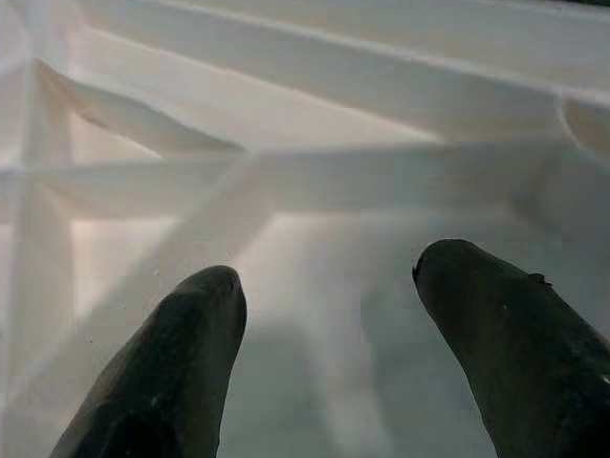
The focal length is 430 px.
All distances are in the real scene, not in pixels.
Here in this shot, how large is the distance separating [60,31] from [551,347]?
28.1 centimetres

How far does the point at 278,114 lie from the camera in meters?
0.18

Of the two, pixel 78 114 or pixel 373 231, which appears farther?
pixel 78 114

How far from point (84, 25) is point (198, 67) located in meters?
0.09

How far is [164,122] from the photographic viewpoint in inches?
7.01

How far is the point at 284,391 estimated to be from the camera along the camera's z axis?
0.387 feet

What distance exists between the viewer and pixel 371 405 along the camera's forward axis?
11.4 centimetres

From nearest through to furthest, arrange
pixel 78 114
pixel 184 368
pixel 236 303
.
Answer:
1. pixel 184 368
2. pixel 236 303
3. pixel 78 114

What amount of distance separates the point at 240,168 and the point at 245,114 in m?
0.05

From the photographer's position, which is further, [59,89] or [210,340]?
[59,89]

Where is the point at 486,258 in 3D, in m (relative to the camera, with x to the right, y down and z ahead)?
(0.036, 0.006, 0.085)

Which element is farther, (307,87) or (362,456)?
(307,87)

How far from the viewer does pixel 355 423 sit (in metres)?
0.11

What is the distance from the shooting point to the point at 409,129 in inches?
6.54

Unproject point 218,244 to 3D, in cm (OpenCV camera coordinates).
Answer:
(-2.9, 0.5, 14.7)

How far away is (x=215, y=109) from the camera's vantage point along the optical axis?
0.19m

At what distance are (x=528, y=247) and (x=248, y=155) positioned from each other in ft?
0.32

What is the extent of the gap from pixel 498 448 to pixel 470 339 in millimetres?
18

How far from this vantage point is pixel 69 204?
0.17 meters

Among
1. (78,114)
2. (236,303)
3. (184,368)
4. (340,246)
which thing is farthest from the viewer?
(78,114)

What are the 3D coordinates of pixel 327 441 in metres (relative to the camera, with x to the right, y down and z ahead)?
(0.006, 0.054, 0.110)

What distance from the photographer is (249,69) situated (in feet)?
0.67

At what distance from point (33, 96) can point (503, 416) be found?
218 millimetres
